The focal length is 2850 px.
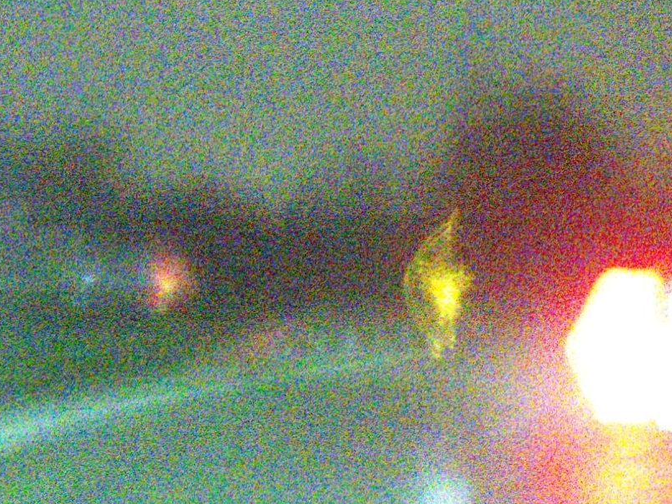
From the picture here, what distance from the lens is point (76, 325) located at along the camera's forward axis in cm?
2553

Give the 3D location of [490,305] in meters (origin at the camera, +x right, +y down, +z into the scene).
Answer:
(2.92, 0.99, 53.80)

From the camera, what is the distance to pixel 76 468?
83.2 ft

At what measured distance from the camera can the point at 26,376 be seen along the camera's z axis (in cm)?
2528

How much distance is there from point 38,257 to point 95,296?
62cm

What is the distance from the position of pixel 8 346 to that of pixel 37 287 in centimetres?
59

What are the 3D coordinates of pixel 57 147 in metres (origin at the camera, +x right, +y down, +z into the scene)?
(-2.80, -1.05, 28.61)

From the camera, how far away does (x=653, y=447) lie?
2455cm

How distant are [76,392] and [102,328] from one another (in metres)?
0.67

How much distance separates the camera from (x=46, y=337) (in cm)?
2539

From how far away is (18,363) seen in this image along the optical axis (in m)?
25.4

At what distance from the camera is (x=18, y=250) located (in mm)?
28278

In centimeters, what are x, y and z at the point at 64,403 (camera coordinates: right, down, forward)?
(-243, 135, 2548)

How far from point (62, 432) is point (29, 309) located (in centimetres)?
113

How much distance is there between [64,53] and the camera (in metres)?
25.5

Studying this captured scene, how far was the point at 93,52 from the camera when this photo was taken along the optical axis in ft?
92.7

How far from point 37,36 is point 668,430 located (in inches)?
305
